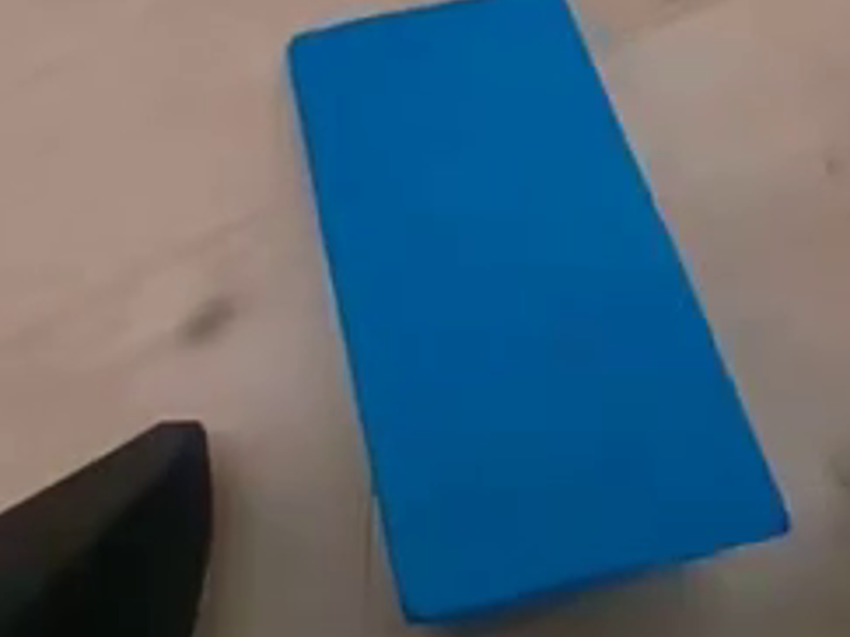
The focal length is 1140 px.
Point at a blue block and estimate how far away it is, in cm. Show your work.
Pixel: (515, 295)
Opposite edges: (345, 336), (678, 253)
Size in pixels = sqrt((678 - 345)**2 + (336 - 253)**2) = 343 px
Physical size ~ 2.9 cm
Depth = focal length * physical size / size in pixels = 1140 * 2.9 / 343 = 9.6 cm
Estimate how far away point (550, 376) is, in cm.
9.1
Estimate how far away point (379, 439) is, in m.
0.090
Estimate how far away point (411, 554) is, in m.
0.085
